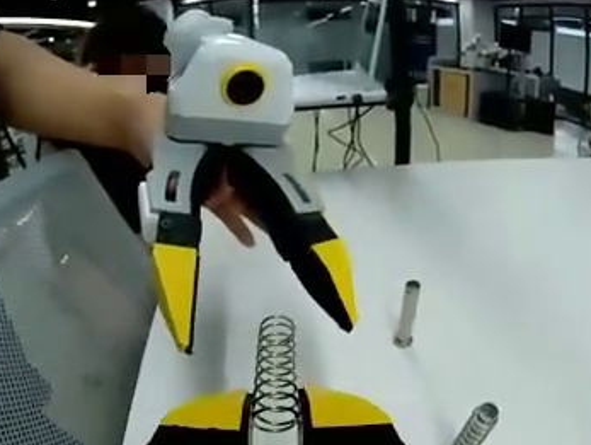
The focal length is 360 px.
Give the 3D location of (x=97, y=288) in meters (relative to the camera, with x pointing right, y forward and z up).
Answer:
(-0.175, 0.284, -0.059)

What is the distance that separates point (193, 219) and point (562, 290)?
0.377 metres

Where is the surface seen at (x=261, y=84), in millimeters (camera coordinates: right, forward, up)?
(-17, 186, 75)

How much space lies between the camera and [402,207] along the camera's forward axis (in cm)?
50.8

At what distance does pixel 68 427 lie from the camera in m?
0.188

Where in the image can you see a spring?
[278,357]

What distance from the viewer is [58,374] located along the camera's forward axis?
20.6cm

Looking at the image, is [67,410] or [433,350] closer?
[67,410]

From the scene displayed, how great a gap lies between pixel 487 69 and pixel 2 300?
550.0 cm

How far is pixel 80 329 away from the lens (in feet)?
0.804

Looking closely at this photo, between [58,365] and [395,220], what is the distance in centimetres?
41.9

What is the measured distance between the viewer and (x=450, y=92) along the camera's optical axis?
4.590 meters

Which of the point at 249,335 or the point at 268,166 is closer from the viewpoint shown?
the point at 268,166

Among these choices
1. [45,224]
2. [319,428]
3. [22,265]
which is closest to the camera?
[319,428]

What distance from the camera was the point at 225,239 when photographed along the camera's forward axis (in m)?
0.449

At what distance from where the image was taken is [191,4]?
16.549ft

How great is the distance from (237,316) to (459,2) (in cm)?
661.2

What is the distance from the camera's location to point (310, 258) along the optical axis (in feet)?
0.597
